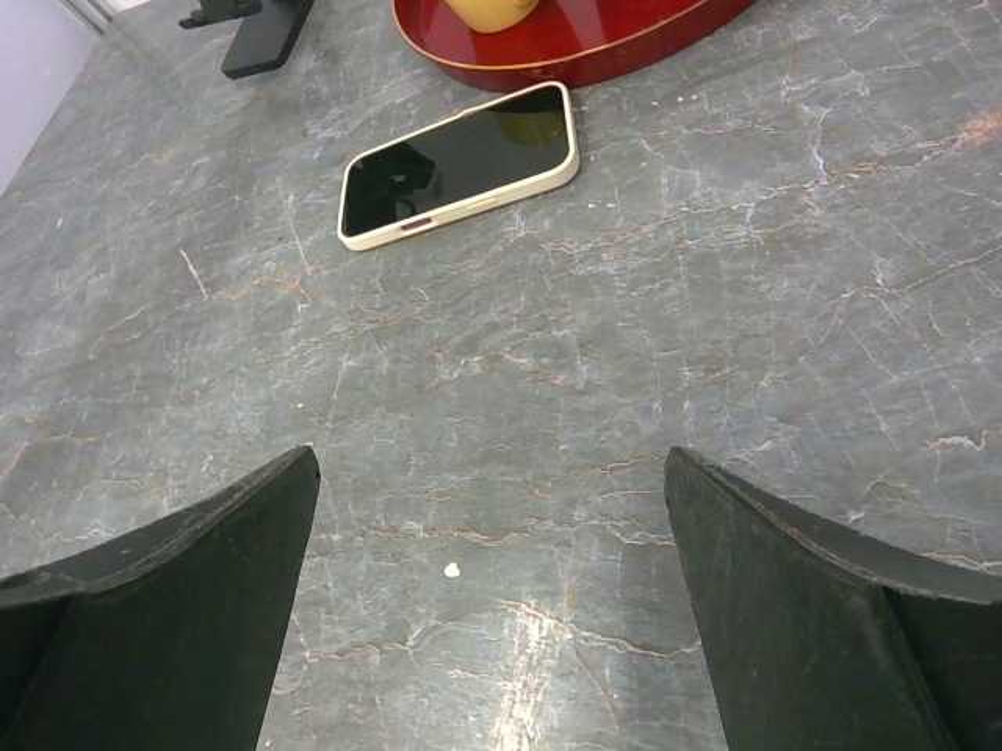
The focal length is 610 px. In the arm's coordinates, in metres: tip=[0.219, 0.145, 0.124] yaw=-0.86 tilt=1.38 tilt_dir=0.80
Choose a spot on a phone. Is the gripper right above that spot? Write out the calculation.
Phone: at (503, 152)
Where the gripper would land: (608, 554)
Offset right in the image ≈ -0.036 m
Offset up in the image ≈ 0.224 m
Image right, in the arm's axes = (cos(yaw), sin(yaw)) = (cos(-0.86), sin(-0.86)) = (0.652, -0.758)
Image up, in the arm's axes = (-sin(yaw), cos(yaw)) = (0.758, 0.652)
Move = offset right × image right + offset up × image up = -0.036 × (0.652, -0.758) + 0.224 × (0.758, 0.652) = (0.146, 0.173) m
Goal = tip + move = (0.219, 0.145) + (0.146, 0.173) = (0.365, 0.318) m
Distance to move = √(0.146² + 0.173²) = 0.226 m
Lined up (within 0.02 m)? 0.226 ≥ 0.02, so no
